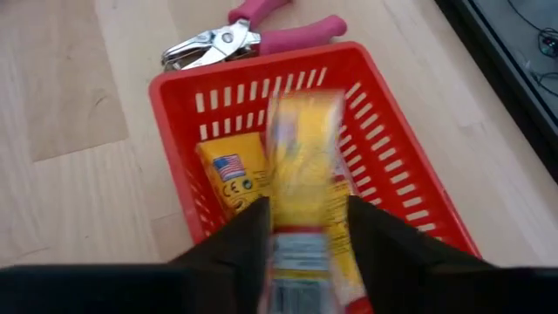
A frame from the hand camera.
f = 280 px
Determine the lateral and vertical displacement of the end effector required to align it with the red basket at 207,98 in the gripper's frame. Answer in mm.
left by 45, up by 34

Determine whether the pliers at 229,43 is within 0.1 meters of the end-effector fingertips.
No.

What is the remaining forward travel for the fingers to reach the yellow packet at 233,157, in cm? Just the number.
4.3

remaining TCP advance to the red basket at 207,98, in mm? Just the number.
42

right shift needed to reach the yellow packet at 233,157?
No.

